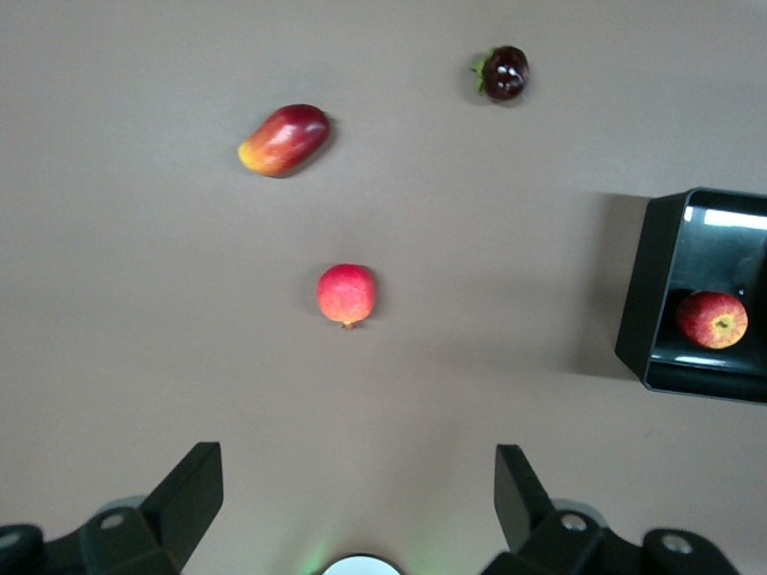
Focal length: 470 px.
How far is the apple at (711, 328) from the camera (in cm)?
59.2
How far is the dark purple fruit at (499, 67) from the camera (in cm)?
53.1
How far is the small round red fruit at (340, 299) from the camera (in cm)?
60.1
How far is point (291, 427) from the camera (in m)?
0.69
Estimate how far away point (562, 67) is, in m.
0.59
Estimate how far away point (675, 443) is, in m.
0.67
